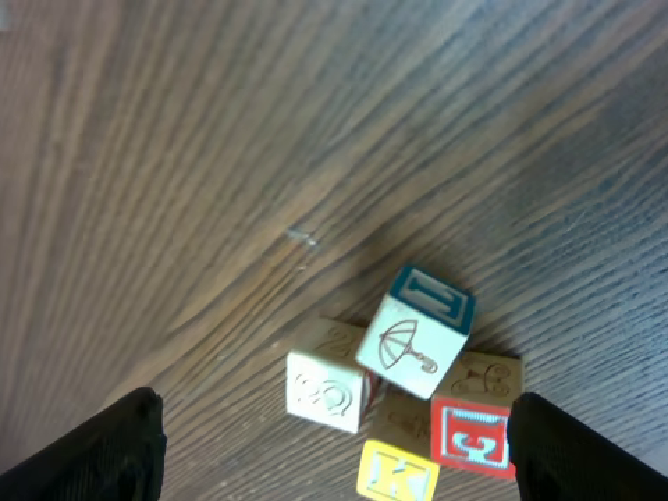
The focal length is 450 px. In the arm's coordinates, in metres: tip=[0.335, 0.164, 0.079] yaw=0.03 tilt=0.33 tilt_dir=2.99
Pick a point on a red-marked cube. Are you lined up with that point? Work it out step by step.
Red-marked cube: pixel (482, 384)
Going straight down, the gripper lands at: (409, 287)
Error right in the picture ≈ 0.027 m
Error up in the picture ≈ -0.035 m
Picture right, in the arm's axes = (cos(yaw), sin(yaw)) = (cos(0.03), sin(0.03)) = (1.000, 0.030)
Picture up, in the arm's axes = (-sin(yaw), cos(yaw)) = (-0.030, 1.000)
Move = error right × picture right + error up × picture up = 0.027 × (1.000, 0.030) + (-0.035) × (-0.030, 1.000) = (0.028, -0.034) m
Target = tip + move = (0.335, 0.164) + (0.028, -0.034) = (0.363, 0.130) m
Length of the move = √(0.028² + (-0.034)²) = 0.044 m
Lined up (within 0.02 m)? 0.044 ≥ 0.02, so no
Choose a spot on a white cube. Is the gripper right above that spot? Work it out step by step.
White cube: pixel (420, 327)
Going straight down, the gripper lands at: (409, 287)
Error right in the picture ≈ 0.006 m
Error up in the picture ≈ -0.010 m
Picture right, in the arm's axes = (cos(yaw), sin(yaw)) = (cos(0.03), sin(0.03)) = (1.000, 0.030)
Picture up, in the arm's axes = (-sin(yaw), cos(yaw)) = (-0.030, 1.000)
Move = error right × picture right + error up × picture up = 0.006 × (1.000, 0.030) + (-0.010) × (-0.030, 1.000) = (0.006, -0.010) m
Target = tip + move = (0.335, 0.164) + (0.006, -0.010) = (0.341, 0.154) m
Length of the move = √(0.006² + (-0.010)²) = 0.012 m
Lined up (within 0.02 m)? 0.012 < 0.02, so yes
